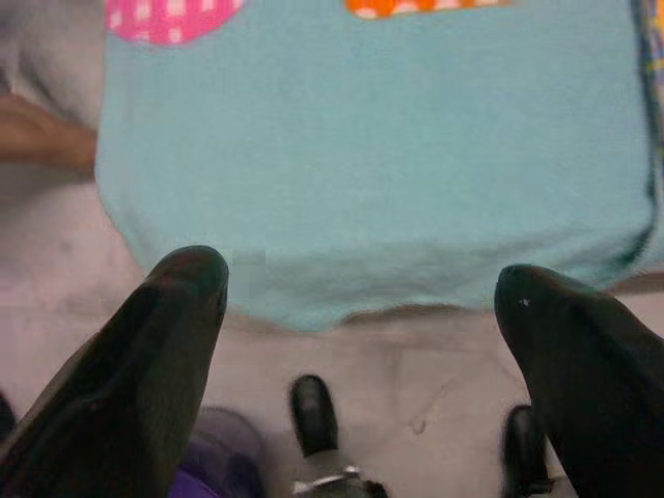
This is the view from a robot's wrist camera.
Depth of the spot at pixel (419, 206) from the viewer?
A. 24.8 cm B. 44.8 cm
A. 24.8 cm

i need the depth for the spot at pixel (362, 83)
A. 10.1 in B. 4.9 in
A. 10.1 in

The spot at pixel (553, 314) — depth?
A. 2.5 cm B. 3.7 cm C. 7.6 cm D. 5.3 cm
C. 7.6 cm

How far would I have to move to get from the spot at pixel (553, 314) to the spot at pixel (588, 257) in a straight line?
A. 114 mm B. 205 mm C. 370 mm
B. 205 mm

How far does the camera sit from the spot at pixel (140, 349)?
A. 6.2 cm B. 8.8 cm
A. 6.2 cm

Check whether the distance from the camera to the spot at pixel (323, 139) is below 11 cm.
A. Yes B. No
B. No

